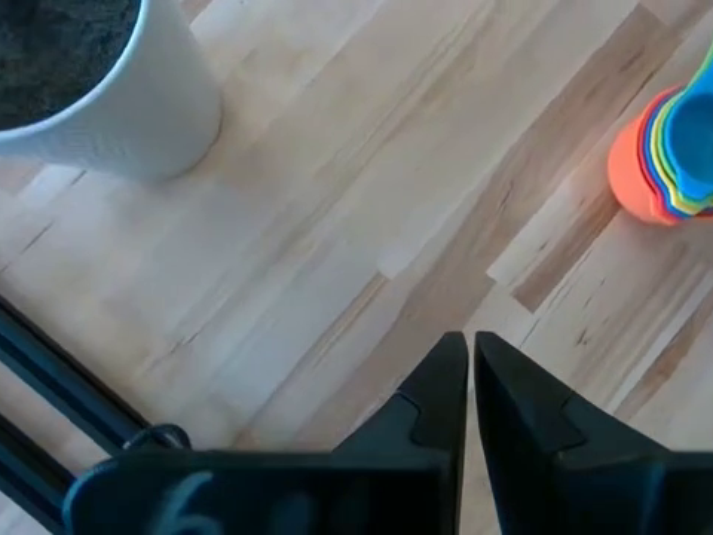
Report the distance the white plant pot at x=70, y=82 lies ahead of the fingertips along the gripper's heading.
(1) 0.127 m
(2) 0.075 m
1
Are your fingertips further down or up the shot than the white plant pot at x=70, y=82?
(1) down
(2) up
1
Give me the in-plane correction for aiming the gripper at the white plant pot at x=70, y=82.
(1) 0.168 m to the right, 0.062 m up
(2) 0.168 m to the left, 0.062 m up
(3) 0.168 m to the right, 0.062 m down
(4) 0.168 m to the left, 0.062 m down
2
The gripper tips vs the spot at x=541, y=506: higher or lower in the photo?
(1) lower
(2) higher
2
